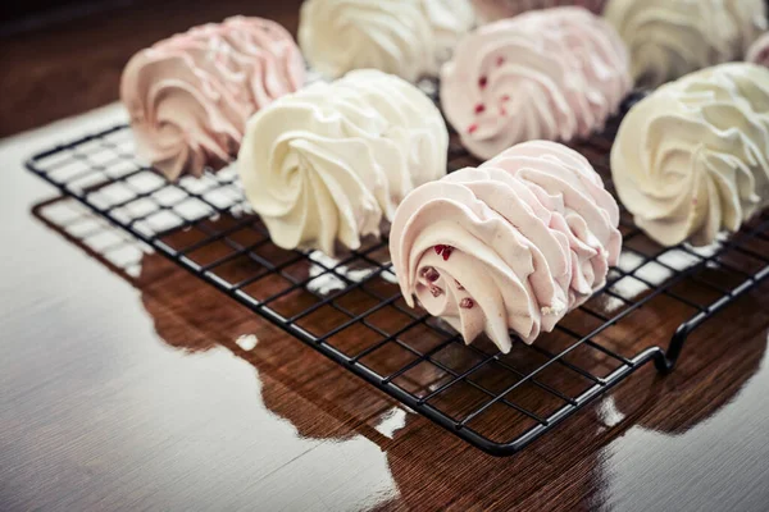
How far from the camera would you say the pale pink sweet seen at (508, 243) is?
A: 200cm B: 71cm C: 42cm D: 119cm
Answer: C: 42cm
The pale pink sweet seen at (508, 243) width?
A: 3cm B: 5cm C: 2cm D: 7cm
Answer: B: 5cm
